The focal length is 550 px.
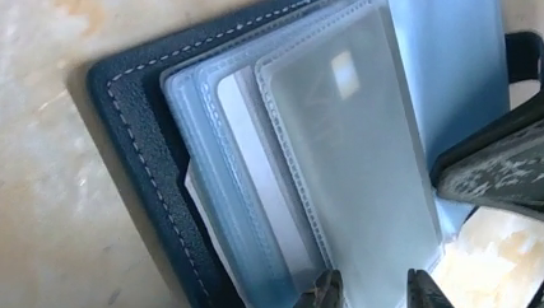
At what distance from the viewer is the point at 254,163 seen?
0.449ft

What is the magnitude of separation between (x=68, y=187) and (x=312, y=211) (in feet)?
0.197

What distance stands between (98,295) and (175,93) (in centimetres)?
4.6

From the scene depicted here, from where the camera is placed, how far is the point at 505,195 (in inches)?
7.13

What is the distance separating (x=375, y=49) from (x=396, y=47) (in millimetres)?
10

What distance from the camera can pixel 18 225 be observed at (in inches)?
4.41

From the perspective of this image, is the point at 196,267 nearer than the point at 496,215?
Yes

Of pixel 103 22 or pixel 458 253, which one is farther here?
pixel 458 253

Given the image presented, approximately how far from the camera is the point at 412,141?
17.5 cm

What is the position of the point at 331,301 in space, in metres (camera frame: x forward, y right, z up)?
(0.125, 0.014, -0.034)

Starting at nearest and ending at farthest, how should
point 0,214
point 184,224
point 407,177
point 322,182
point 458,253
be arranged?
point 0,214 < point 184,224 < point 322,182 < point 407,177 < point 458,253

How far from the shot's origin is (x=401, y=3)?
0.168m

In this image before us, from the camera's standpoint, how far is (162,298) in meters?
0.131

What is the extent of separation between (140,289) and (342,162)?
0.062m

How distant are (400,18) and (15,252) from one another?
120mm

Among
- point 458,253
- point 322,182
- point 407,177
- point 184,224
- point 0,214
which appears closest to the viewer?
point 0,214

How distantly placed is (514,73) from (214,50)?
0.480ft

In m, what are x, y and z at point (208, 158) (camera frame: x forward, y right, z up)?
(0.130, -0.014, -0.001)

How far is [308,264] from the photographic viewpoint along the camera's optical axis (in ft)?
0.490

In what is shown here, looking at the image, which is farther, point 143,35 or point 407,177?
point 407,177

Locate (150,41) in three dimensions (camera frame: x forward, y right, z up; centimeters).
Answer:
(12.7, -2.5, 2.4)

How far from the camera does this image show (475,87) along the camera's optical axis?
0.199m

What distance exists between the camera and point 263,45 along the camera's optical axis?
0.453ft
